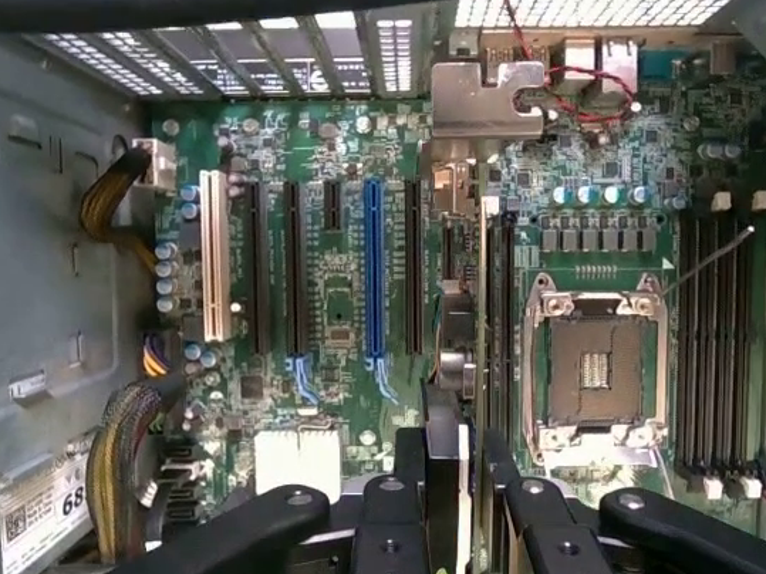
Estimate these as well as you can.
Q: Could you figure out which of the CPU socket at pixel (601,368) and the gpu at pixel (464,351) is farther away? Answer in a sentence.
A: The farther one is the CPU socket.
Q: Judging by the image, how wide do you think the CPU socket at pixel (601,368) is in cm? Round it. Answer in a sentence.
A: It's about 8 cm across.
